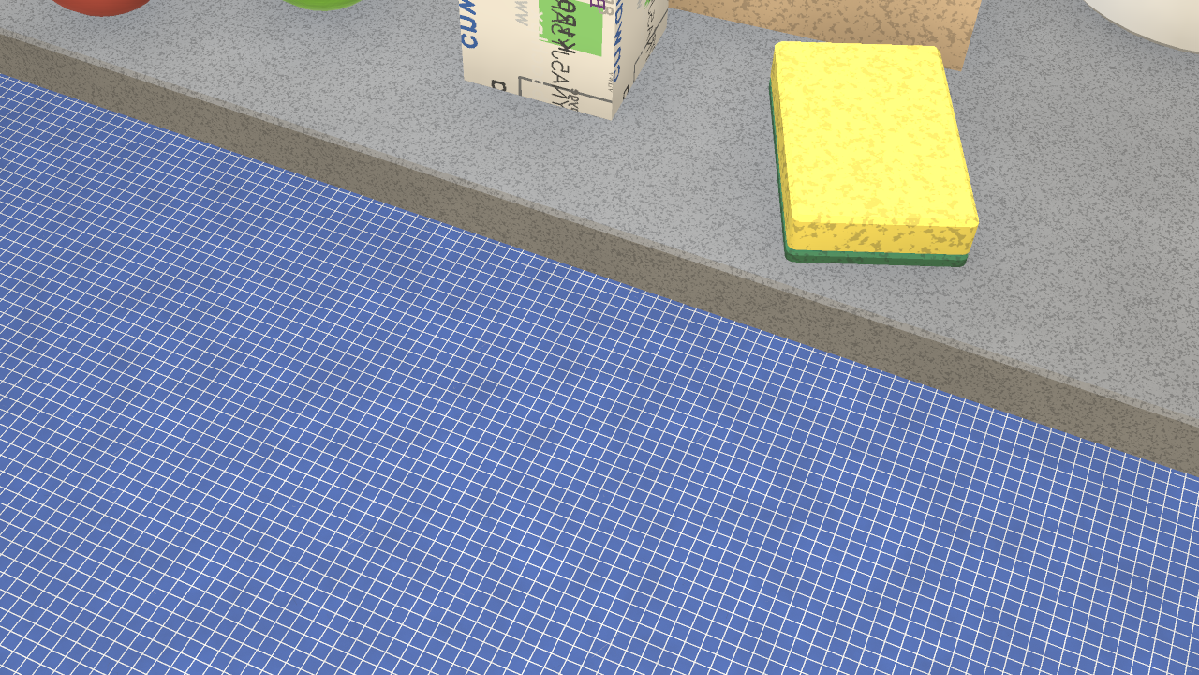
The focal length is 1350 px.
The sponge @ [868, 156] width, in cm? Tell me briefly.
7 centimeters wide.
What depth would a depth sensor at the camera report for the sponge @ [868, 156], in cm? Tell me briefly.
That's 53 centimeters.
